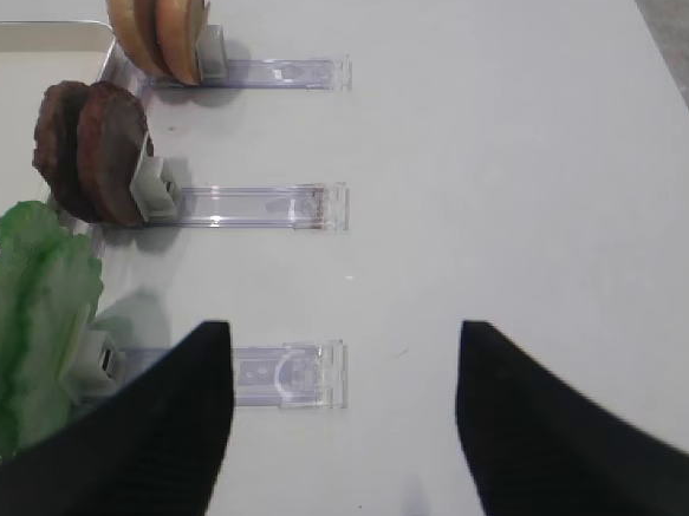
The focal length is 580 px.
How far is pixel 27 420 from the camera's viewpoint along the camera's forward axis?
0.230 m

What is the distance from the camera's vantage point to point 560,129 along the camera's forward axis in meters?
0.437

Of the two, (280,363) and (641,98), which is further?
(641,98)

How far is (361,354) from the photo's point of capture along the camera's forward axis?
1.060ft

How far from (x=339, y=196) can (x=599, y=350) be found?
0.186 m

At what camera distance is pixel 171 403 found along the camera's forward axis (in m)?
0.085

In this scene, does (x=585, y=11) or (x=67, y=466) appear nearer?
(x=67, y=466)

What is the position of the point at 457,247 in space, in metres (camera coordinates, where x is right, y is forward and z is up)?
(0.073, 0.369, 0.007)

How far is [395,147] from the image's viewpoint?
1.383 ft

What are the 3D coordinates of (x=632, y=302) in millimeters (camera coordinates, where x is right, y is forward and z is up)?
(174, 350, -27)

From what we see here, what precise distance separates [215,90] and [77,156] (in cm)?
17.7

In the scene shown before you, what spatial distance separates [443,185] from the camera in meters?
0.400

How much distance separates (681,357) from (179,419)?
1.071 feet

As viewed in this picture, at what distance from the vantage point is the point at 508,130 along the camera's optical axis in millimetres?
434

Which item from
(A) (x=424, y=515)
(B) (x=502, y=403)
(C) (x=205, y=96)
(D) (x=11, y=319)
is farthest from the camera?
(C) (x=205, y=96)

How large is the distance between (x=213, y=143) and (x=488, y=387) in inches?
14.02

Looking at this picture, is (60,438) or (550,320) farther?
(550,320)

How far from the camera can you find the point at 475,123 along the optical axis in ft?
1.438

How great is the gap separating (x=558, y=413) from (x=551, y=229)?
0.318 metres

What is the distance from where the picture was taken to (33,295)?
9.30 inches

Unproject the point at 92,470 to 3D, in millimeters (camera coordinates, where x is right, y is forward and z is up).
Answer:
(-28, 66, -24)

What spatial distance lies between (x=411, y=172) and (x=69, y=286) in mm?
236

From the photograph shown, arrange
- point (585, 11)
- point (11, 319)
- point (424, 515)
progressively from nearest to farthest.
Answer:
point (11, 319) < point (424, 515) < point (585, 11)
